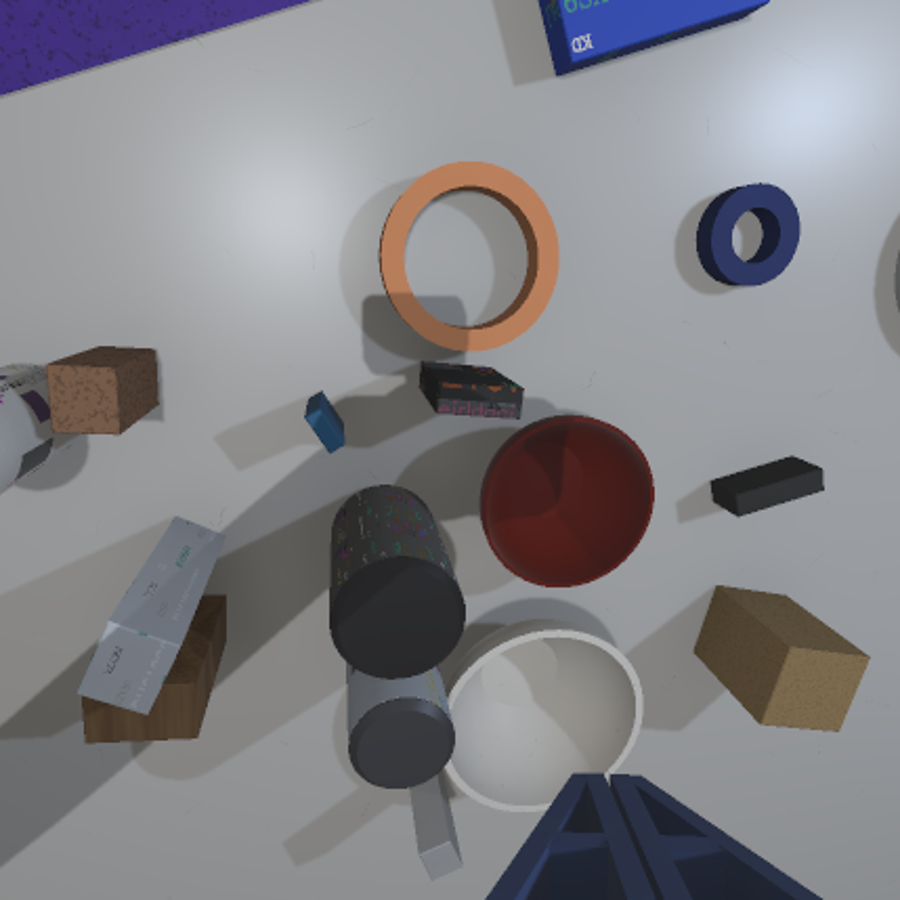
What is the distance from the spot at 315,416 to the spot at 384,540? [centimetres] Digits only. 7.5
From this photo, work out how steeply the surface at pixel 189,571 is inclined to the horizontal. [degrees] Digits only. 90
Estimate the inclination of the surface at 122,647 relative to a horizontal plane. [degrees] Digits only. 0
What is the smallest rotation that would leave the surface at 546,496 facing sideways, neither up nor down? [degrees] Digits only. 90
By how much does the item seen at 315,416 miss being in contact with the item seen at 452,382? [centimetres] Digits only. 5.0
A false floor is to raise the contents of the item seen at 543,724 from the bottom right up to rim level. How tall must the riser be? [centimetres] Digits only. 6.0
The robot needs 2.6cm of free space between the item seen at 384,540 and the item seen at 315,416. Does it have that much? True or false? True.
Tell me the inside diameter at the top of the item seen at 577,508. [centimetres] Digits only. 10.0
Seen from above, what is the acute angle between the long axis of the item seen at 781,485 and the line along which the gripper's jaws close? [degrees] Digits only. 14
